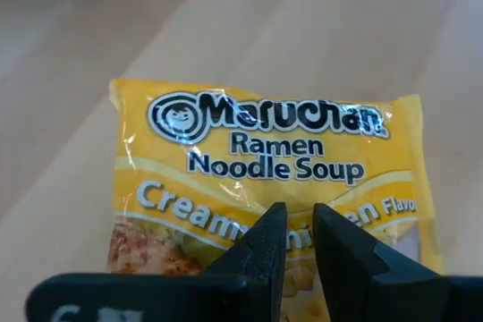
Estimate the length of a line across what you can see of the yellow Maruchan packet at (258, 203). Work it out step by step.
Physical size: about 12.6 cm
Edge pixels: (113, 195), (433, 213)
Apparent size = sqrt((433 - 113)^2 + (213 - 195)^2) = 321 px
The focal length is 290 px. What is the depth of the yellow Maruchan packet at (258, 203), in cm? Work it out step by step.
Depth = focal length * physical size / apparent size = 290 * 12.6 / 321 = 11.4 cm
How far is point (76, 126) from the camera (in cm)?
13.2
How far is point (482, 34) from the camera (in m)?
0.16
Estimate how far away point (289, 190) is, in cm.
11.0
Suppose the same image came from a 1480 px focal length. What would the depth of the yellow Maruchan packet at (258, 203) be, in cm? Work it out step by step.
Depth = focal length * physical size / apparent size = 1480 * 12.6 / 321 = 58.1 cm
